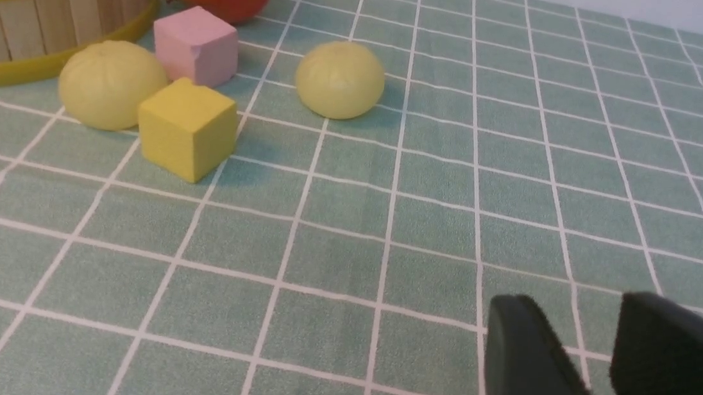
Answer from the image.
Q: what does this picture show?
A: A wrist-camera view of a few colored blocks and rounded yellow items on a grid-patterned grey-green surface, with dark gripper tips in the corner.
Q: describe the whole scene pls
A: A grey-green surface with a grid of pale lines fills most of the view, with the gripper's dark fingertips at the bottom right. Toward the upper left are a yellow cube, a pink cube and two rounded pale yellow objects. Part of a round wooden-looking item with a yellow rim and something red are cut off at the top edge.
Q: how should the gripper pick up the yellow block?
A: Grip gently on two opposite sides.
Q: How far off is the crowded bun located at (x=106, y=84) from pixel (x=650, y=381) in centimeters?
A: 29.0
